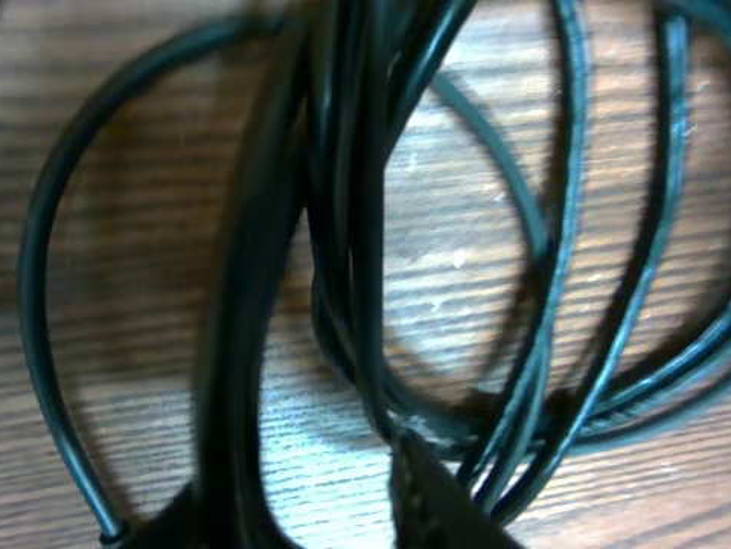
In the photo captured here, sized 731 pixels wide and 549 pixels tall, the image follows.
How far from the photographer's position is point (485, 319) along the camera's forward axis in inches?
4.36

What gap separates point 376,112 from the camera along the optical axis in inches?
3.37

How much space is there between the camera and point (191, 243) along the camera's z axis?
0.302 feet

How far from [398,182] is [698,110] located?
0.064 meters

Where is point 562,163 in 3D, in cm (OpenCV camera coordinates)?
(3.9, -2.2, 10.2)

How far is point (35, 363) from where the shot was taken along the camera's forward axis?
9.1cm

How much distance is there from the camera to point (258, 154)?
8.8 cm

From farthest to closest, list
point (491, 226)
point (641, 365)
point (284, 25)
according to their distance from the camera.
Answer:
point (641, 365) > point (491, 226) > point (284, 25)

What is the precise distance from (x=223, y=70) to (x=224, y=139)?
11mm

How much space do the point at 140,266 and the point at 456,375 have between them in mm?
72

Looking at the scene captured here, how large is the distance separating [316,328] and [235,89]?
0.048 metres

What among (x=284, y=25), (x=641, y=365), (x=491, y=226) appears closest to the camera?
(x=284, y=25)

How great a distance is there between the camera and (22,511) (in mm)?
104

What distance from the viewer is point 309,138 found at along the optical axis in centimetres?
8.6

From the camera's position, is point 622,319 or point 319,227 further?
point 622,319

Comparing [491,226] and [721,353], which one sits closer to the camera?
[491,226]

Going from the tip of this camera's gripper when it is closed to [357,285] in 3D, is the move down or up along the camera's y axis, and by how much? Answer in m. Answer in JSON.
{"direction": "up", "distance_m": 0.032}

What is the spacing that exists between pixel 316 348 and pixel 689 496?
0.119 m

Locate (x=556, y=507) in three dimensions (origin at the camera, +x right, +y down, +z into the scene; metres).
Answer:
(0.051, 0.063, 0.136)

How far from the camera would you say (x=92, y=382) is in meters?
0.097

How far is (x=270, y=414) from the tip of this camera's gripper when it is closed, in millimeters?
19

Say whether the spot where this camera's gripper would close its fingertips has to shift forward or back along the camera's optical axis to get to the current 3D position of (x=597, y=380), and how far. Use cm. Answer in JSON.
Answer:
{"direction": "forward", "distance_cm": 2.6}

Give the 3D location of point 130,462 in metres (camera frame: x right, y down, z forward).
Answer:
(-0.052, 0.041, 0.105)

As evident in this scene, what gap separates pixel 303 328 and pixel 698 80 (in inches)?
3.67

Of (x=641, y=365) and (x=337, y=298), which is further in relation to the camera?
(x=641, y=365)

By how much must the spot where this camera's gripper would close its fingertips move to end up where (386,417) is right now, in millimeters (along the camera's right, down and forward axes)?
(12, -3, 13)

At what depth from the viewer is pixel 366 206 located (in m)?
0.090
